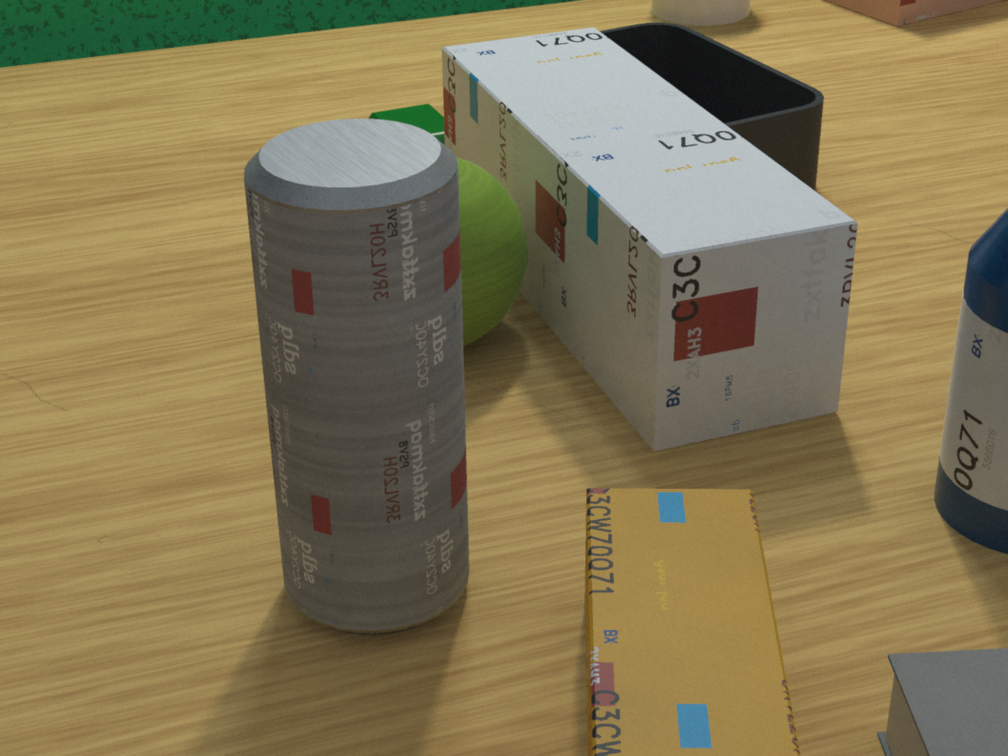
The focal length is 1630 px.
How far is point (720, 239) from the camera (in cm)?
50.3
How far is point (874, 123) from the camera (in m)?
0.78
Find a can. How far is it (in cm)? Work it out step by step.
Position in the image: (363, 369)
Endpoints: (349, 119), (364, 634)
Size in the image = √((364 - 349)² + (634 - 119)²) = 515 px
Real size ≈ 13.9 cm
Distance = focal length · real size / size in the image = 1630 · 13.9 / 515 = 44.0 cm
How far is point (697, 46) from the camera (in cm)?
76.9
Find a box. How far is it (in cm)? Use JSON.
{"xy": [657, 237], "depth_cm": 50.5}
